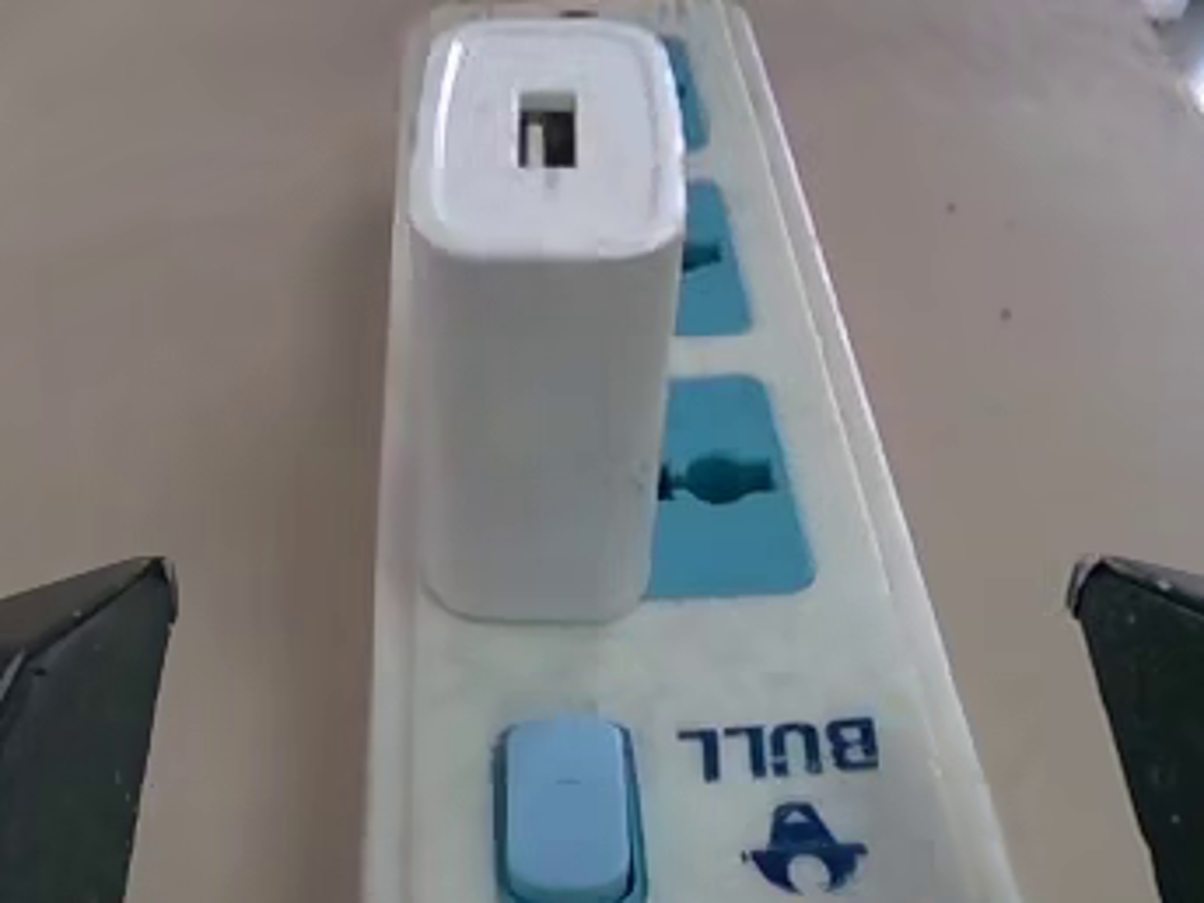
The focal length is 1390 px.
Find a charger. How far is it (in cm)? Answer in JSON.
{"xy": [544, 334], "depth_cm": 11.1}
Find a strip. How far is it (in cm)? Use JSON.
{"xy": [855, 712], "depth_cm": 12.7}
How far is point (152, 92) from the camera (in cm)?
26.0
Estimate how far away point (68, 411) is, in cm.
20.1
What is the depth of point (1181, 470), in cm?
18.7
